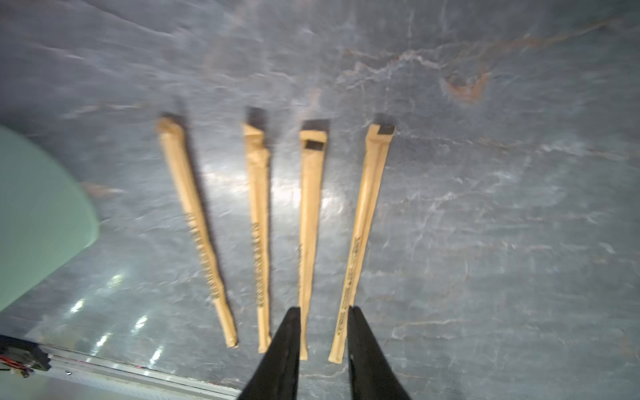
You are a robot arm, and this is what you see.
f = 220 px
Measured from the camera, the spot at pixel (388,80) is 4.1 in away.
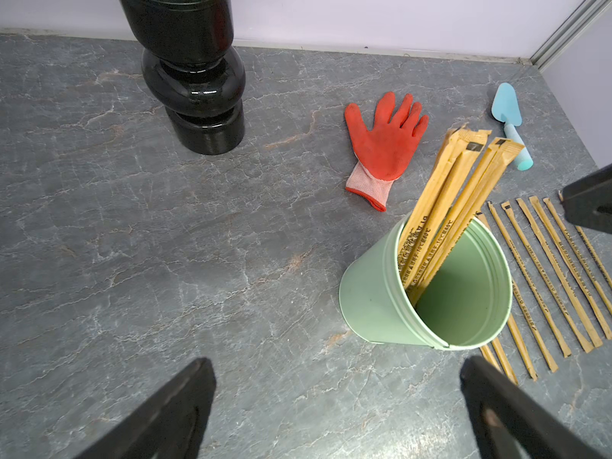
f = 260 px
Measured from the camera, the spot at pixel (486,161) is 6.3 in away.
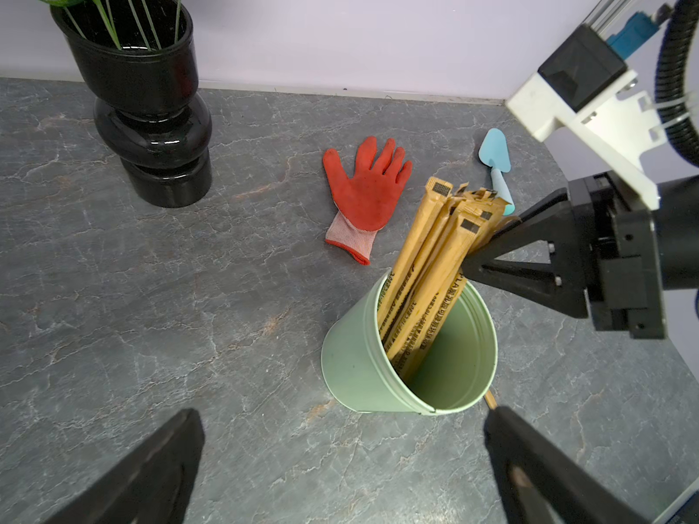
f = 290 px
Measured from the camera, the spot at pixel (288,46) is 18.4 in away.
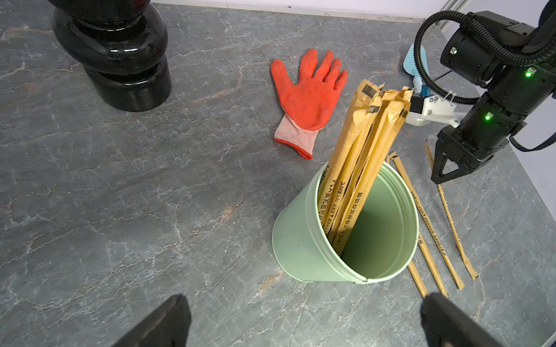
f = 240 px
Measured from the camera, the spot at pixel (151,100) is 13.5 in away.
